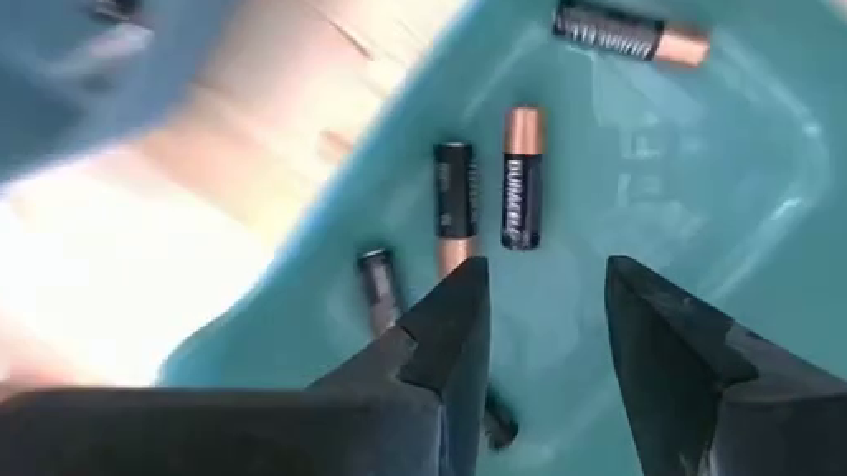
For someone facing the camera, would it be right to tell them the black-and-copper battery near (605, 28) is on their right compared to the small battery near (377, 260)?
No
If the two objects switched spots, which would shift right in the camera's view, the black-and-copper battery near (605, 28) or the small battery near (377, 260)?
The small battery
